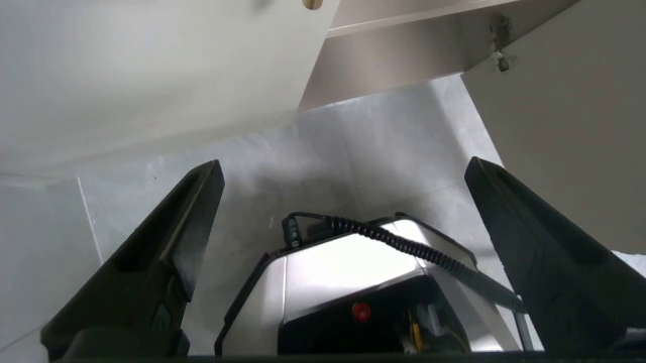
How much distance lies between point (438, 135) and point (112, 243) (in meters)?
0.740

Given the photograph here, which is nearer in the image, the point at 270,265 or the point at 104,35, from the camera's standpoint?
the point at 104,35

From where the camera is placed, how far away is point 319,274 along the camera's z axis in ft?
1.595

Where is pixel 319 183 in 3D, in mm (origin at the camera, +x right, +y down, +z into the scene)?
(2, -11, 728)

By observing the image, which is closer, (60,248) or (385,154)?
(60,248)

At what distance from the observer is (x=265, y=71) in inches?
11.72

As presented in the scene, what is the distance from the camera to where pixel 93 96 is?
24.0 centimetres

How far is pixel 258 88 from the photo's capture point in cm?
34.0

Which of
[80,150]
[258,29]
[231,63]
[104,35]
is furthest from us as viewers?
[80,150]

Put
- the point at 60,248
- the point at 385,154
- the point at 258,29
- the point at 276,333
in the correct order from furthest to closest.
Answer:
the point at 385,154 > the point at 60,248 > the point at 276,333 > the point at 258,29

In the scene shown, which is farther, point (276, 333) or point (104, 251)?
point (104, 251)

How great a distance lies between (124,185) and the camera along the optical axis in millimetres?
645

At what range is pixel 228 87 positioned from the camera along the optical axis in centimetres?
30.9

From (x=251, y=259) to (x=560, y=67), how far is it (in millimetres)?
637

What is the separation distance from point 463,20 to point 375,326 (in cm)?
57.5

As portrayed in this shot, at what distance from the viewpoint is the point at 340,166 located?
73.7 cm

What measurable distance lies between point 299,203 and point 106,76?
0.521 meters

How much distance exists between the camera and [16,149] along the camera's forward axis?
30.1 cm

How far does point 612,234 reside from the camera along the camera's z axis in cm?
52.4

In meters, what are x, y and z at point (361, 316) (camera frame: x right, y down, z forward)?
(0.064, 0.190, 0.486)

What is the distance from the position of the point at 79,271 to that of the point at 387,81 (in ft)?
2.148

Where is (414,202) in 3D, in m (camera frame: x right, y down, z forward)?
(0.223, 0.033, 0.768)

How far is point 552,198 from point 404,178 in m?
0.289
